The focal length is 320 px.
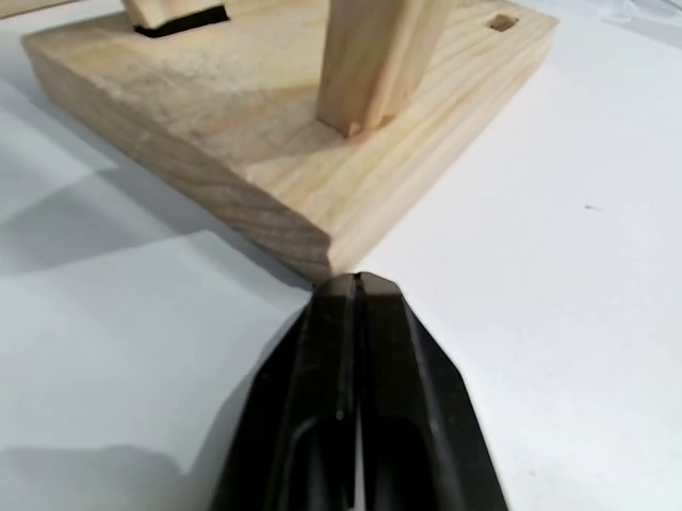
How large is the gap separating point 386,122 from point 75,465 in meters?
0.116

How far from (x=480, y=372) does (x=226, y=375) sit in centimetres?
6.7

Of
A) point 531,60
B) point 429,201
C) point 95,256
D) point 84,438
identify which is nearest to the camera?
point 84,438

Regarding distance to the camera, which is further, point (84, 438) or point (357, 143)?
point (357, 143)

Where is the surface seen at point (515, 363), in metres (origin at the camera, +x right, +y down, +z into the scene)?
(0.048, 0.026, 0.092)

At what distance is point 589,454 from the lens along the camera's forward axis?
0.264ft

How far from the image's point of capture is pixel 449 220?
0.121 m

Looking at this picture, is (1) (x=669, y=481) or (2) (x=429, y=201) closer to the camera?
(1) (x=669, y=481)

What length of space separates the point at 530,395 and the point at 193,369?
8.8 centimetres

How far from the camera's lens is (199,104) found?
0.328ft

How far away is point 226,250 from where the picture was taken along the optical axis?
0.100 m

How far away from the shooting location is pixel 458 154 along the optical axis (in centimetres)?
14.6

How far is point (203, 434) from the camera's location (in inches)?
2.89

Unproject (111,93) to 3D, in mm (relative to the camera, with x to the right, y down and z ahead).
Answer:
(-72, -55, 99)

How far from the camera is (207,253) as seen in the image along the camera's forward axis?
9.9 cm

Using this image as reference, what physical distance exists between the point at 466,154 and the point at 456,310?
3.43 inches

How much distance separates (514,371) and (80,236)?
0.435 ft

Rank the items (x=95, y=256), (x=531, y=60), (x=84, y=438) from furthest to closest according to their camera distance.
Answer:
(x=531, y=60) > (x=95, y=256) > (x=84, y=438)

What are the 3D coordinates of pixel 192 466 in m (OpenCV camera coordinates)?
(-0.033, 0.042, 0.070)

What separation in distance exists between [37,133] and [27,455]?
116 mm

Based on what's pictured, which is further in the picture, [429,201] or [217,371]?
[429,201]

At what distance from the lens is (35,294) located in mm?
85

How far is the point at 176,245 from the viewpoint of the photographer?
9.9 centimetres
